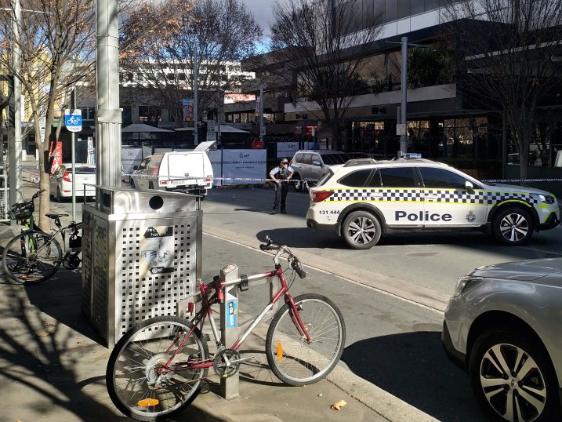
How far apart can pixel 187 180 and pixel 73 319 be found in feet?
56.9

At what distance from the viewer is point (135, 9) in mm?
13748

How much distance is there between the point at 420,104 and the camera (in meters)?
34.5

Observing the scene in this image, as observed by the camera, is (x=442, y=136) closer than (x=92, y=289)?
No

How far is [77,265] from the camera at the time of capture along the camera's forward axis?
917 cm

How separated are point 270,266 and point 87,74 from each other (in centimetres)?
648

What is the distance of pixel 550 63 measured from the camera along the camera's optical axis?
2161cm

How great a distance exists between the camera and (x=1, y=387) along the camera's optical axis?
498 cm

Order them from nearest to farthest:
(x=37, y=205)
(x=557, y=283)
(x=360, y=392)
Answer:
1. (x=557, y=283)
2. (x=360, y=392)
3. (x=37, y=205)

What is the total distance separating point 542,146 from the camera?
80.6ft

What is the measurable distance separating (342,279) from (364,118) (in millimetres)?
30503

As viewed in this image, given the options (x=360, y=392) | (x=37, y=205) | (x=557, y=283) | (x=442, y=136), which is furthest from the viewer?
(x=442, y=136)

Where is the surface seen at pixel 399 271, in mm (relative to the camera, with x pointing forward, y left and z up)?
(10139, -1881, -953)

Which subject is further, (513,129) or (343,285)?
(513,129)

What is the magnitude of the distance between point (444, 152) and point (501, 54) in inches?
485

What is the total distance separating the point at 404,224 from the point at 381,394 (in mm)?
7470

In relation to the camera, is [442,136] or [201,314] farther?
[442,136]

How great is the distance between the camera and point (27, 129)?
1646cm

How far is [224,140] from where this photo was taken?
56.6 metres

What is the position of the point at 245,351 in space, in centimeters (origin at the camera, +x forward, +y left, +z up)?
(580, 32, -128)

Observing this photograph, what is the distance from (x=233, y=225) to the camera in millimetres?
16246

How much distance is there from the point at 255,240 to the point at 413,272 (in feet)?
14.8

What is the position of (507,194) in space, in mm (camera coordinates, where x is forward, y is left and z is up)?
(12302, -4365, 310)
